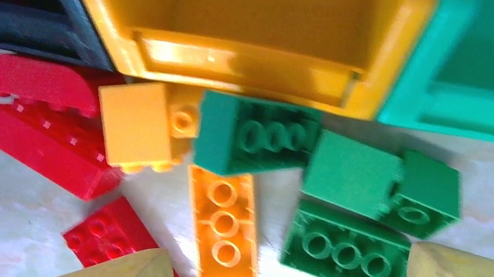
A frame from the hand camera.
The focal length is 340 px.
**Question:** With the gripper at the image centre, which of its sides is more likely to bump the green bin at x=491, y=67, left or right?
**Answer:** Right.

**Question:** Suppose the camera were aimed squarely at the long orange brick at x=224, y=224. Which way, left or right, should it pan to center the green three-hole brick at x=347, y=251?
**Answer:** Right.

**Question:** Which way should the camera pan to bring the green three-hole brick at x=347, y=251 to the middle of the frame: left or right?
**Answer:** Right.

